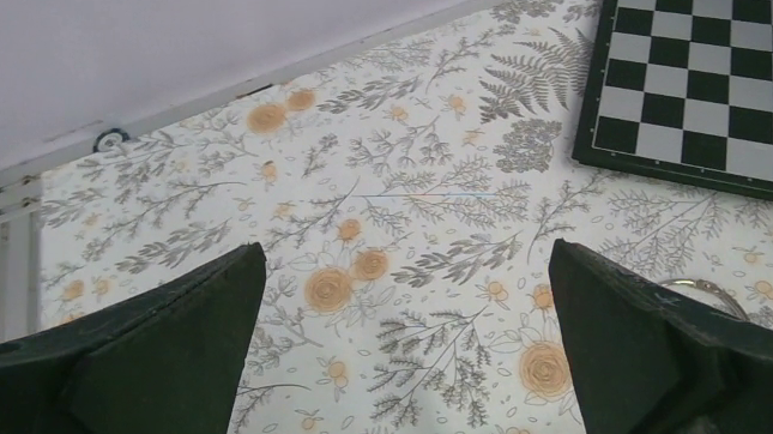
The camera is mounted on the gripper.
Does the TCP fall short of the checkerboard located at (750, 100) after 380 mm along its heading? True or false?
False.
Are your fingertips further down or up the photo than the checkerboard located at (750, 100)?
Down.
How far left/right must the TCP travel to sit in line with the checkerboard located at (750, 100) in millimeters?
300 to the right
